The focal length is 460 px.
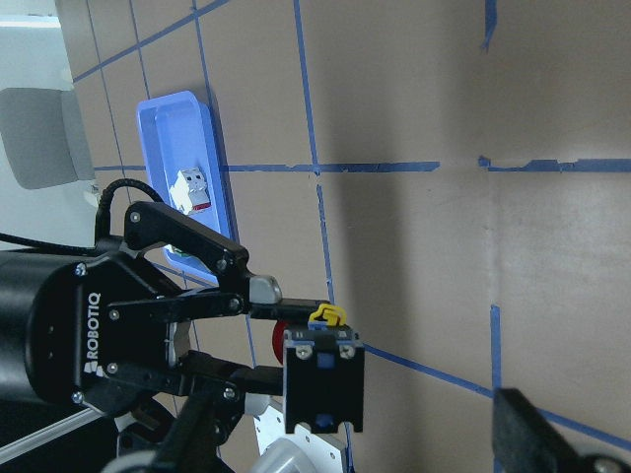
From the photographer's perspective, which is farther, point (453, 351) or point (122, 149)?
point (122, 149)

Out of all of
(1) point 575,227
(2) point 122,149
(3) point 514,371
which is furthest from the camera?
(2) point 122,149

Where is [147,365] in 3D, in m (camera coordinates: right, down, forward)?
(-0.084, 0.063, 0.219)

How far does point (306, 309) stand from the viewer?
0.688ft

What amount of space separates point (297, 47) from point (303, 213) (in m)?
0.21

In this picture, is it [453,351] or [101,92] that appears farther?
[101,92]

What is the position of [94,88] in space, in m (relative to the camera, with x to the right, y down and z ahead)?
(-0.561, -0.360, 1.123)

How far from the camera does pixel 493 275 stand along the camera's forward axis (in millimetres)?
435

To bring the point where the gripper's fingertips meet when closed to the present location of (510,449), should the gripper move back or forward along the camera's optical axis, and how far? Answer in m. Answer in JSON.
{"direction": "back", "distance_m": 0.027}

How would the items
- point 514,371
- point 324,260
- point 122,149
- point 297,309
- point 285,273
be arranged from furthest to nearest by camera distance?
point 122,149 → point 285,273 → point 324,260 → point 514,371 → point 297,309

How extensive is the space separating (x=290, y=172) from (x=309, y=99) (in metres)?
0.11

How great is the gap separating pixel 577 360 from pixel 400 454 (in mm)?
304

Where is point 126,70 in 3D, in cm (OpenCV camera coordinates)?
(-40.7, -34.2, 95.0)

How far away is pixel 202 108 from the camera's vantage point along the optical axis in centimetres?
72.3

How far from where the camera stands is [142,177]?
1.04m

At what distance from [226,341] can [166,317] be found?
74.5 centimetres

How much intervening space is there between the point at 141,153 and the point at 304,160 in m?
0.56

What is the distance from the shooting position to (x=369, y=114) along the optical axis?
1.631 feet

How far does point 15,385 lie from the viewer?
204 mm

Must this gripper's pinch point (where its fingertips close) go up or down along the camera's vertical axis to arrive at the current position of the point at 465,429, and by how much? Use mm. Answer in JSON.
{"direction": "down", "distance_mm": 160}

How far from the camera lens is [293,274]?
68.6cm

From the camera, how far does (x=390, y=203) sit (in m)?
0.51

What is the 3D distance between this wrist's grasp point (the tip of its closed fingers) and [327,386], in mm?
15

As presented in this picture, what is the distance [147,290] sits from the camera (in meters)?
0.22

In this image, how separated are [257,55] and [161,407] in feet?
1.64

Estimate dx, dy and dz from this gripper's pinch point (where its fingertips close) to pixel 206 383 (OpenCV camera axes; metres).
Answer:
(-0.066, 0.012, 0.058)
